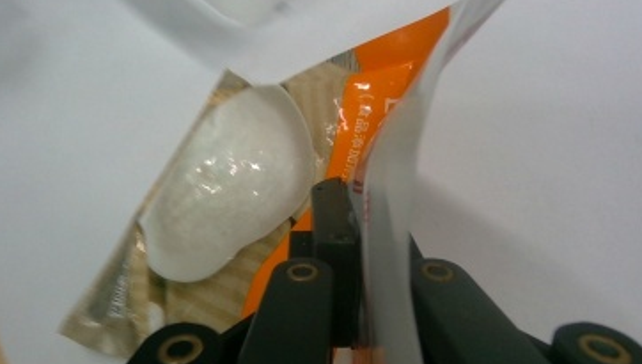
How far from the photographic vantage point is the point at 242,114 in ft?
0.64

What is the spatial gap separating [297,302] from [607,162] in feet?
0.52

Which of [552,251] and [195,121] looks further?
[195,121]

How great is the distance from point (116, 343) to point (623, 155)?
9.21 inches

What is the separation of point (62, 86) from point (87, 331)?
17.4 cm

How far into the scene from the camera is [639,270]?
143 mm

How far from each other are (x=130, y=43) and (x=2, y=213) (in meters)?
0.14

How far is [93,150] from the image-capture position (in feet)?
0.75

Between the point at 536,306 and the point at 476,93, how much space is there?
10.0cm

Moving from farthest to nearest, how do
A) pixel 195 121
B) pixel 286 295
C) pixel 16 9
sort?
1. pixel 16 9
2. pixel 195 121
3. pixel 286 295

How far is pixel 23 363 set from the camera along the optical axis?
0.18 meters

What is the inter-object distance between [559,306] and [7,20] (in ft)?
1.39

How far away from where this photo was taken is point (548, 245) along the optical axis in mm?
153

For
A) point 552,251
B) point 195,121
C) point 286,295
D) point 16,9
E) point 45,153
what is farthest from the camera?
point 16,9

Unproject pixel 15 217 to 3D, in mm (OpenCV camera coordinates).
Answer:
(-180, 21, 221)

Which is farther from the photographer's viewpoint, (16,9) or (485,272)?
(16,9)

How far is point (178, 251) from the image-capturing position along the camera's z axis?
175 millimetres

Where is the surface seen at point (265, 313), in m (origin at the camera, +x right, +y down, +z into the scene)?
(-0.009, 0.021, 0.062)

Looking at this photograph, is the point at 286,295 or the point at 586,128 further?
the point at 586,128

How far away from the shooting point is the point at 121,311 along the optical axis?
0.17m

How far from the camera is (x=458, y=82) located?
0.633 feet

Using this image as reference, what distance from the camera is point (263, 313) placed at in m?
0.06

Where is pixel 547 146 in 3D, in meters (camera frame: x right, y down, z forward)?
(0.099, -0.015, 0.170)
